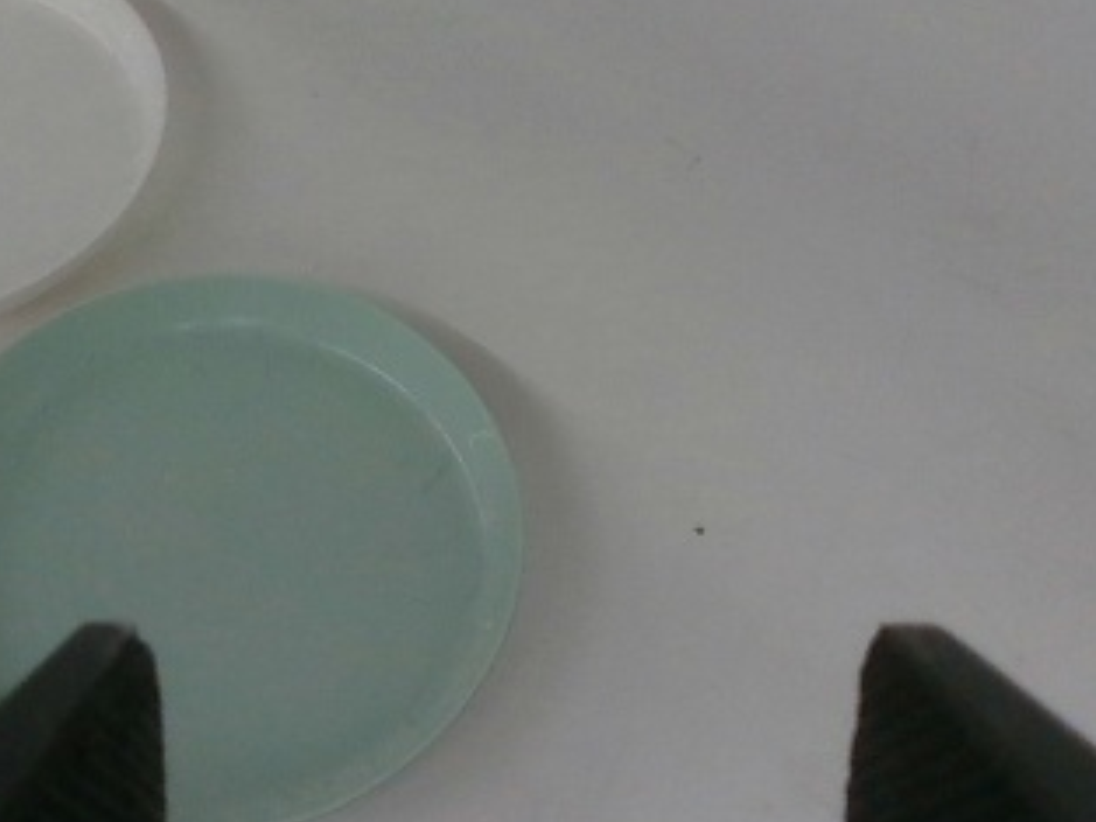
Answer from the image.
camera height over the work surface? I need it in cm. 43.8
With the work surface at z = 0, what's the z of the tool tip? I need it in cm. 32.2
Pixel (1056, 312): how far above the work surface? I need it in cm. 0.0
